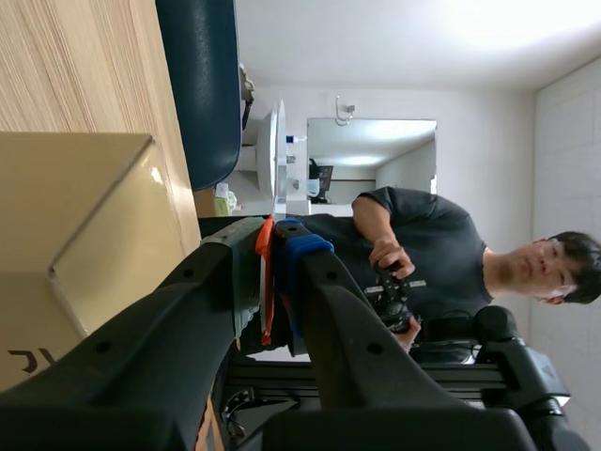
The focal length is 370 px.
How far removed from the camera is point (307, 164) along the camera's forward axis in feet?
8.587

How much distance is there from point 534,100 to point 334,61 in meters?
1.464

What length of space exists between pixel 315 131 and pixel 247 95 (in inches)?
25.77

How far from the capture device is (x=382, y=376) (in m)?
0.060

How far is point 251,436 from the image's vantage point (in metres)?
0.799

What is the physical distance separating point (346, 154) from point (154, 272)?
2.847 meters

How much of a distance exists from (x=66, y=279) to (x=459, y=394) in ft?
2.934

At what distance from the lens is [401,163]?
304.0 cm

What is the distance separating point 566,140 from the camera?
2250mm

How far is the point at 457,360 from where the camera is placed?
95.0 centimetres

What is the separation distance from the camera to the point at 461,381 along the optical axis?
32.11 inches

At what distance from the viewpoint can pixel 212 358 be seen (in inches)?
3.65

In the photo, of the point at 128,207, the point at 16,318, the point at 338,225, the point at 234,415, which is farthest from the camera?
the point at 338,225

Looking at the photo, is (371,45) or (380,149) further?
(380,149)

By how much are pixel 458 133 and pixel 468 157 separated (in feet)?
0.584

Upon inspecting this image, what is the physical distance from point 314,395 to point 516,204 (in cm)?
232.2

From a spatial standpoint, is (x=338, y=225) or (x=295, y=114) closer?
(x=338, y=225)

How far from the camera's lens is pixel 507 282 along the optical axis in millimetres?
1010

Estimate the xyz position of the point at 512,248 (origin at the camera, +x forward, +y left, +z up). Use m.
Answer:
(2.573, -1.453, -0.176)

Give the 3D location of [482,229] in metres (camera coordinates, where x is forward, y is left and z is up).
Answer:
(2.581, -1.242, -0.043)

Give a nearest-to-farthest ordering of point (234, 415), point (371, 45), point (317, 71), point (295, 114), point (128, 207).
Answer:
point (128, 207) < point (234, 415) < point (371, 45) < point (317, 71) < point (295, 114)

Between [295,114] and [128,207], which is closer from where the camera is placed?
[128,207]

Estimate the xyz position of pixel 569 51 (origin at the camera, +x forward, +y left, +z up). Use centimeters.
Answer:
(197.4, -143.4, 93.9)
